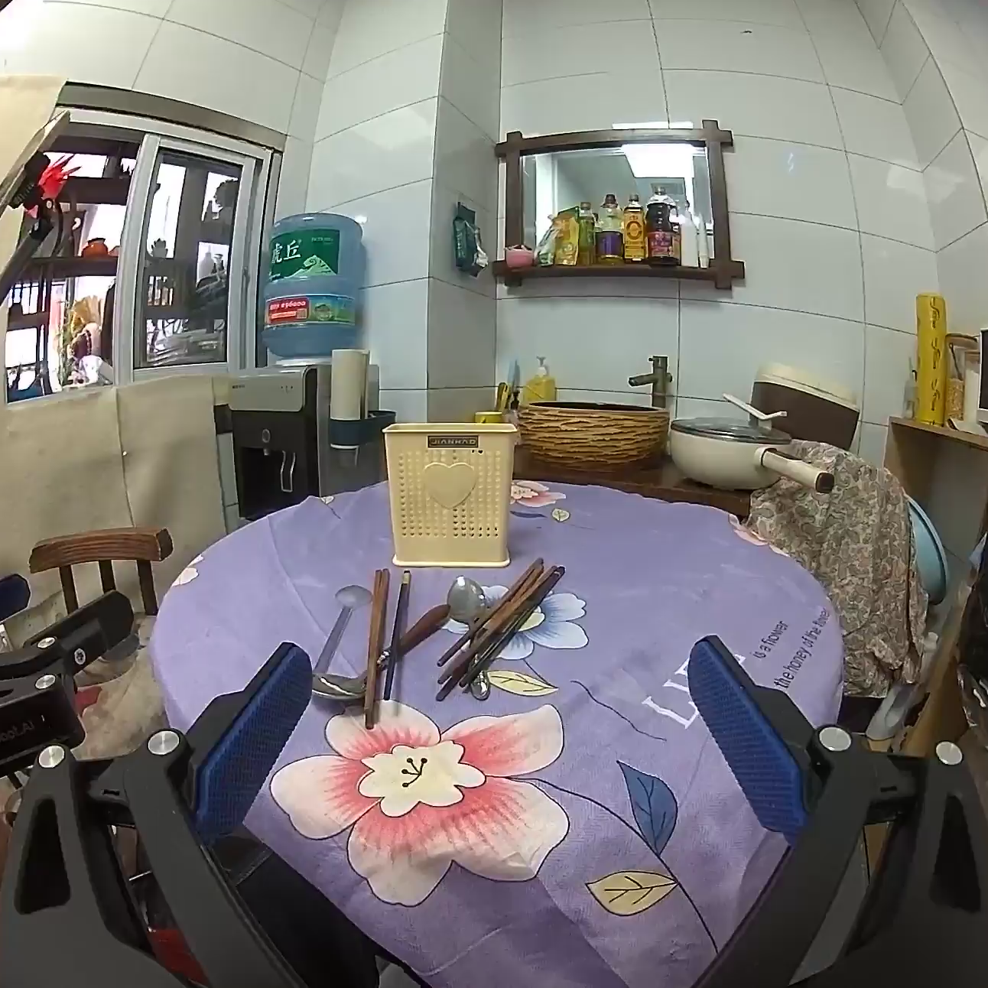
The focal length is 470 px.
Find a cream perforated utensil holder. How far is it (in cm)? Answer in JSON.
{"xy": [448, 472], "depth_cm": 49.5}
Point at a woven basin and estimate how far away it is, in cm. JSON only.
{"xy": [567, 433], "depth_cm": 102.9}
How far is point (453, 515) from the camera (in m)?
0.512
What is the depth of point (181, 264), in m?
0.983
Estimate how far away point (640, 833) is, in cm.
18.9
